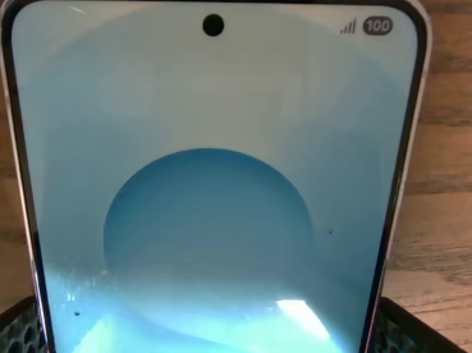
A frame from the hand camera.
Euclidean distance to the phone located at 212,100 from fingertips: 2.1 in
